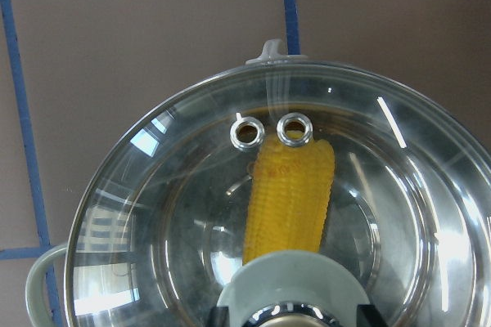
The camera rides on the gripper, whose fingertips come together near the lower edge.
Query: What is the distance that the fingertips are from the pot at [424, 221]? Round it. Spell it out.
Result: fourteen centimetres
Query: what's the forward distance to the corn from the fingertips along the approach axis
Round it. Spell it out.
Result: seven centimetres
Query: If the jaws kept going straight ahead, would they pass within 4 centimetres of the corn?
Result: no
